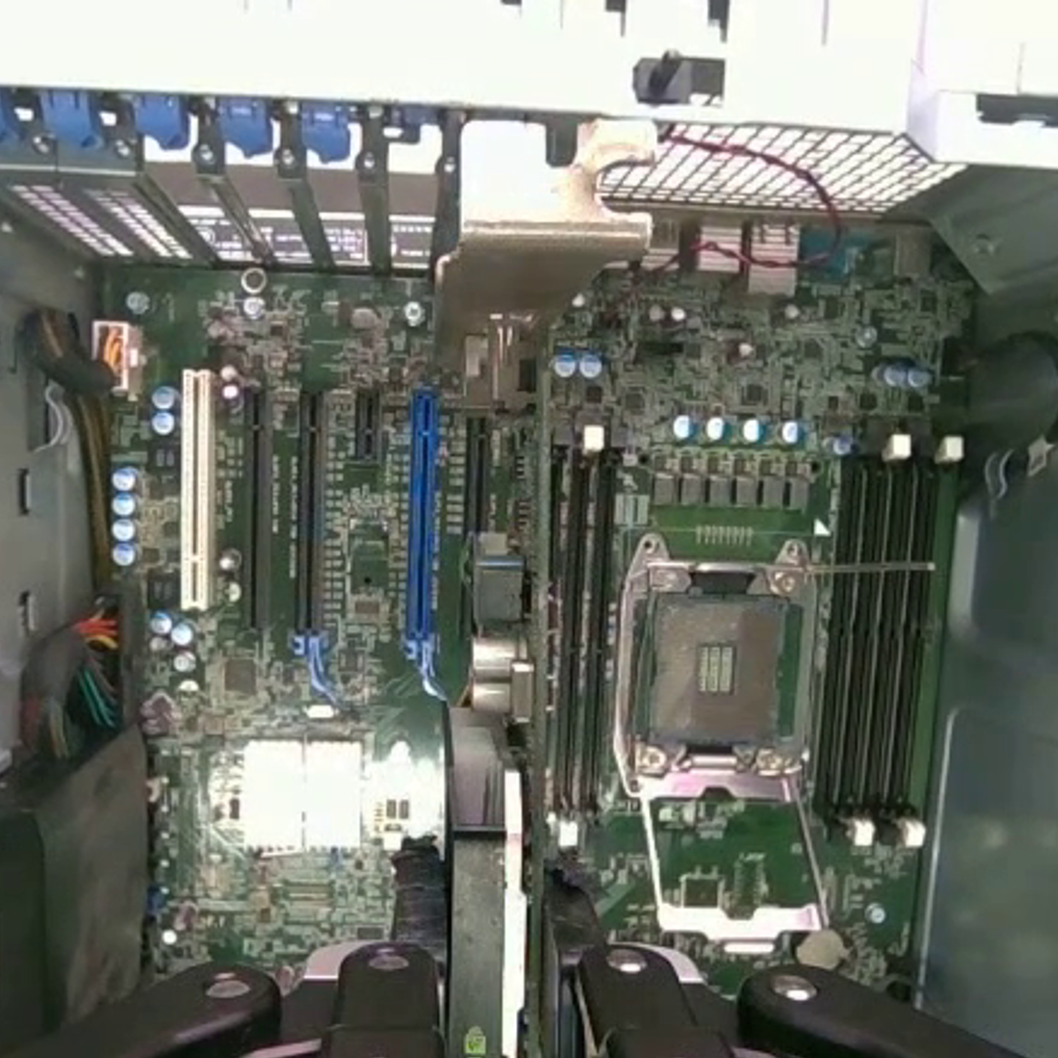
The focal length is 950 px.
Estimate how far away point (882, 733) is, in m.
0.37
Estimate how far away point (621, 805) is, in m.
0.37
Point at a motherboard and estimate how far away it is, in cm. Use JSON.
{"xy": [713, 484], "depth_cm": 35.7}
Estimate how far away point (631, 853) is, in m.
0.37
